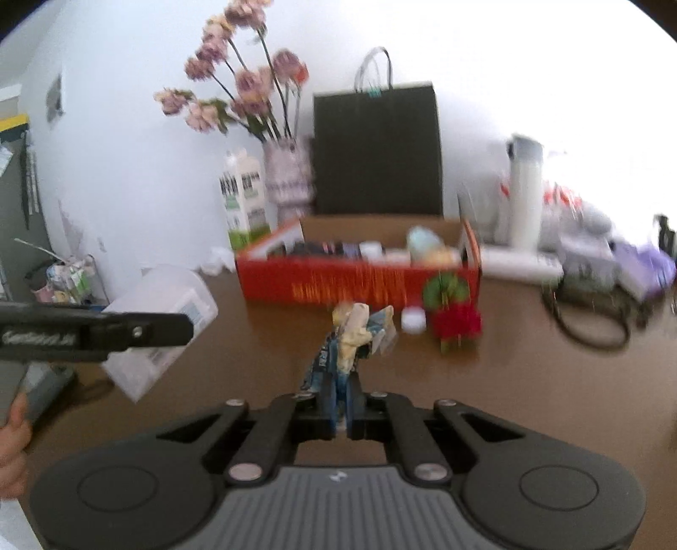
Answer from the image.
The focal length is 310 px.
the spot at pixel (242, 321) vs the spot at pixel (346, 531), which is further away
Answer in a sentence.
The spot at pixel (242, 321) lies farther out.
Work out how far the spot at pixel (311, 297) is from the camera's viewpoint. Answer in a sentence.
I'd say 16.4 inches.
From the viewpoint of this shot, is the spot at pixel (319, 462) under 10 inches away? Reply YES or NO.
YES.
